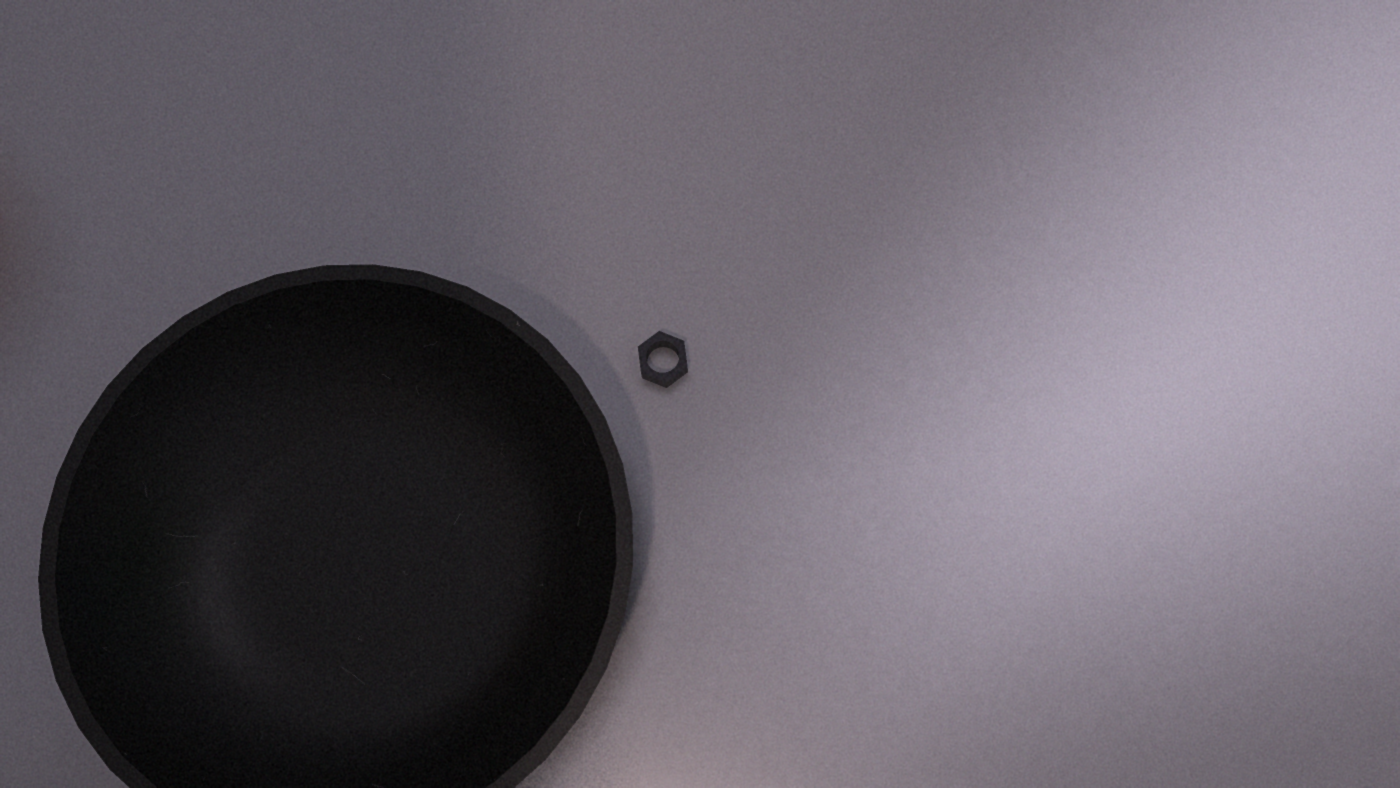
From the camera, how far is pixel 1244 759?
0.825ft

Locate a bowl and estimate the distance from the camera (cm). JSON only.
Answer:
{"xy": [337, 543], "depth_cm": 25.7}

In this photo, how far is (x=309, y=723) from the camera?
0.247 meters

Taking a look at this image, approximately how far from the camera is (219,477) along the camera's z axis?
0.256 m

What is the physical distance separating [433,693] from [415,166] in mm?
111

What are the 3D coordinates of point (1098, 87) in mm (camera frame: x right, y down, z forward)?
(87, -67, 283)

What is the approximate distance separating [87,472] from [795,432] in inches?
5.32

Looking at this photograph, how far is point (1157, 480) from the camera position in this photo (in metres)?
0.264

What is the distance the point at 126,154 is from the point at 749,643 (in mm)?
170

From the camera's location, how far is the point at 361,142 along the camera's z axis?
0.921 feet

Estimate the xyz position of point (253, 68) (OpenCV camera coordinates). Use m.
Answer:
(-0.098, -0.072, 0.285)

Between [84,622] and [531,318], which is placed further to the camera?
[531,318]

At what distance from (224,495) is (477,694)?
0.213ft

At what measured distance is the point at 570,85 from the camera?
11.17 inches

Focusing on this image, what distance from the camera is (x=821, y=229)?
10.87 inches

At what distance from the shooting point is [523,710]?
0.237m

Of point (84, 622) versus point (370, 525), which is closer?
point (84, 622)
